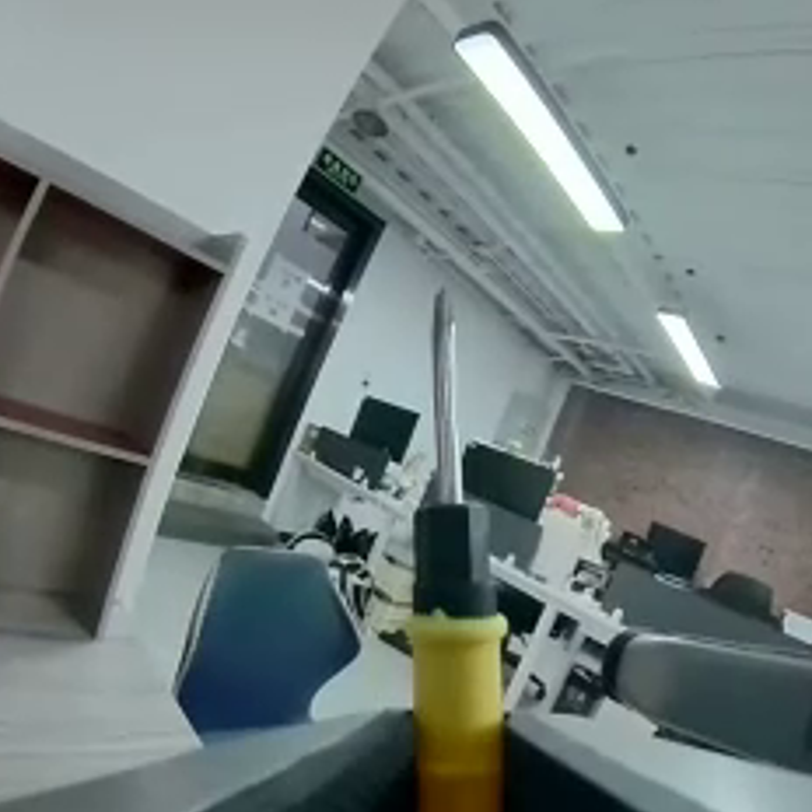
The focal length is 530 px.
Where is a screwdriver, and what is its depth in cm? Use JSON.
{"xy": [456, 792], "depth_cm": 10.4}
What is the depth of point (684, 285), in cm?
328.4
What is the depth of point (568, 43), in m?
1.769
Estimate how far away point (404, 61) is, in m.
2.125
